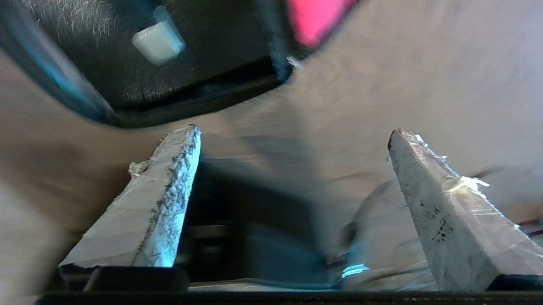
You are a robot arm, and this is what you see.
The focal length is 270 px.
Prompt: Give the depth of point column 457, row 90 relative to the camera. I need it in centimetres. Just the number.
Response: 39.0

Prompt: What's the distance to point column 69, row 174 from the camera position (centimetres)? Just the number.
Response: 46.3

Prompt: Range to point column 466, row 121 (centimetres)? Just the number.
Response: 42.9

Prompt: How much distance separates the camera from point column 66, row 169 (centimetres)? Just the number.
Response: 45.5

